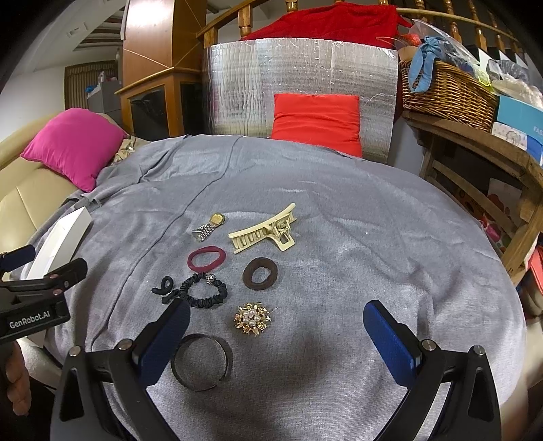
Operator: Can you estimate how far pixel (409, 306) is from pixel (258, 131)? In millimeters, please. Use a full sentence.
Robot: The real-world distance between pixel (258, 131) and pixel (409, 306) is approximately 1089 mm.
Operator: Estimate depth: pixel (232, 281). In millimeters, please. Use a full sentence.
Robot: The camera sees pixel (232, 281) at a depth of 252 mm.
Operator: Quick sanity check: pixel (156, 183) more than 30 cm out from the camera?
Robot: Yes
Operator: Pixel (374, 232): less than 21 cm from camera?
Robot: No
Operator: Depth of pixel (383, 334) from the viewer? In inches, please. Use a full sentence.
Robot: The z-distance from the camera to pixel (383, 334) is 3.1 in.
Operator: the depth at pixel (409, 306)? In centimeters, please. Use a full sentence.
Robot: Along the camera's viewing axis, pixel (409, 306) is 18.9 cm out.
